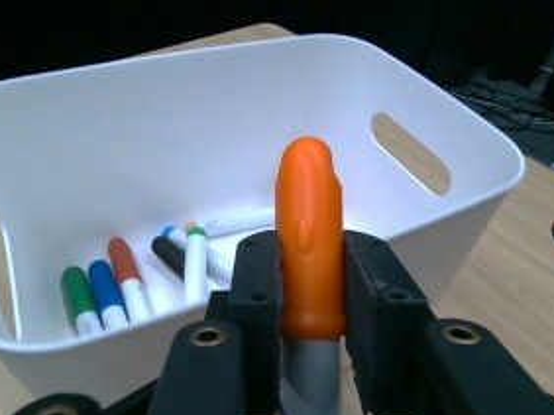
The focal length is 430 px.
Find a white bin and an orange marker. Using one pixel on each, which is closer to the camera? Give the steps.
White bin: pixel (122, 148), depth ≈ 28.7 cm
Orange marker: pixel (307, 187), depth ≈ 10.3 cm
Depths: 10.3 < 28.7
Closer: orange marker
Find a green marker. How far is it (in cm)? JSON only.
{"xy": [77, 290], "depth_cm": 29.1}
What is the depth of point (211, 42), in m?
0.628
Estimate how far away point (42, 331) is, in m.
0.241
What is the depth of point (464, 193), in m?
0.255
